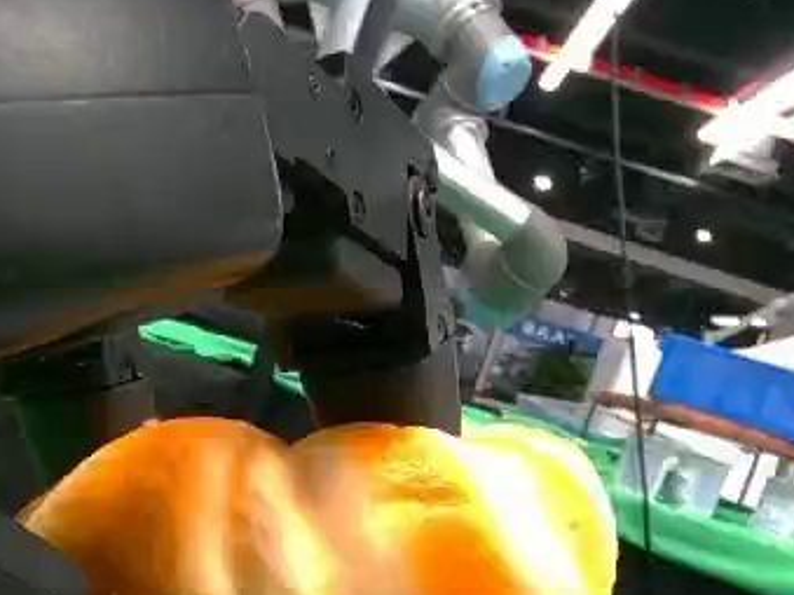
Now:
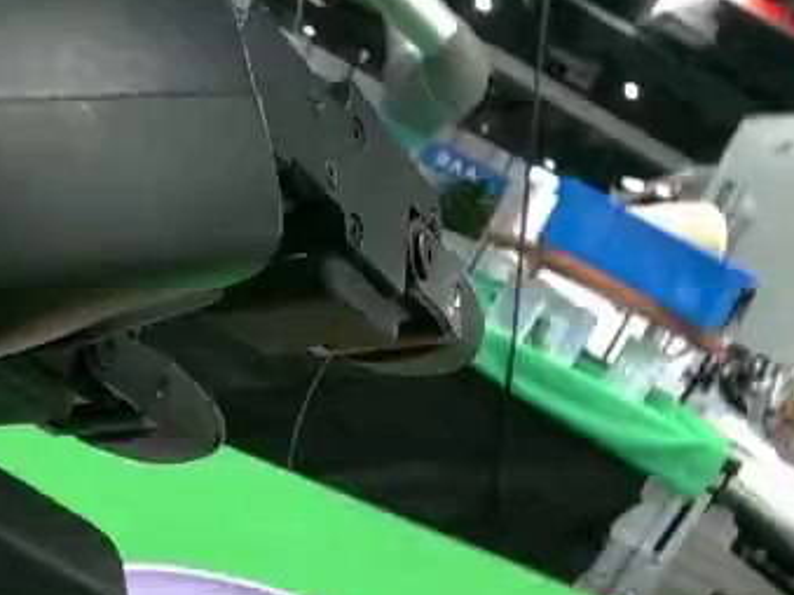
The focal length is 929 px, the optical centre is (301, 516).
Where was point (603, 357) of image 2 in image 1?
[739, 502]
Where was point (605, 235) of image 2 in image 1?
[720, 381]
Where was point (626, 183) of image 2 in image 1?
[717, 322]
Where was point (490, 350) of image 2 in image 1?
[623, 512]
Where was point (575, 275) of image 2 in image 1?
[693, 424]
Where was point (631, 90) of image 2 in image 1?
[703, 235]
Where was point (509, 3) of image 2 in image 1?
[567, 179]
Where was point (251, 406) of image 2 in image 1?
out of view
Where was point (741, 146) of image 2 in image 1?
out of view
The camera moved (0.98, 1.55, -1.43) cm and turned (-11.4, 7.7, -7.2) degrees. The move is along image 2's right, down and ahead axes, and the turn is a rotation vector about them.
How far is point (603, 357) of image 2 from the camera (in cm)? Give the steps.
Same point in image 1: (739, 502)
Lens distortion: small
Corrected for the turn = (739, 502) rotated by (11.4, -7.7, 7.2) degrees = (610, 366)
Parallax in y = 366 - 357 = 9 px, too small to triangulate
Depth by eye: about 100.0 cm
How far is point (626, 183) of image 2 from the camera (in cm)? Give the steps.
Same point in image 1: (717, 322)
Lens distortion: small
Corrected for the turn = (717, 322) rotated by (11.4, -7.7, 7.2) degrees = (626, 182)
Parallax in y = 182 - 183 = -1 px, too small to triangulate
Depth by eye: about 586.8 cm
